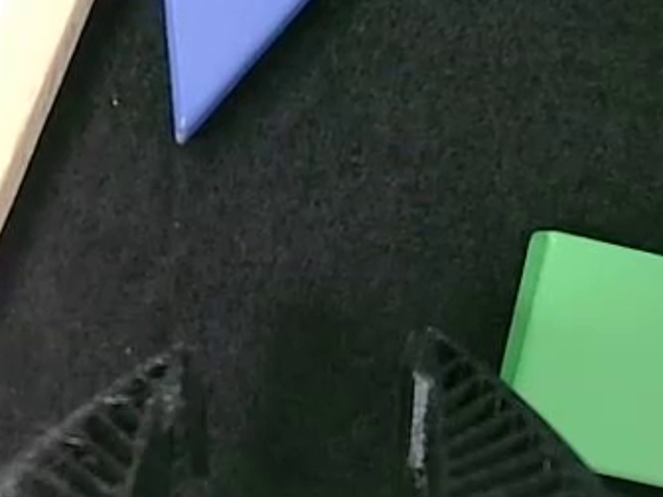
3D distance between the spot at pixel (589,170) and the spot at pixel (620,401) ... 37mm
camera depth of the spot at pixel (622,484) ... 149mm
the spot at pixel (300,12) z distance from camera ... 146mm
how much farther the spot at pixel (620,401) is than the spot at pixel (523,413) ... 31mm
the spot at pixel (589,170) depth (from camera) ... 150mm
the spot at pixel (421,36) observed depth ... 148mm
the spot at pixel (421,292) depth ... 147mm
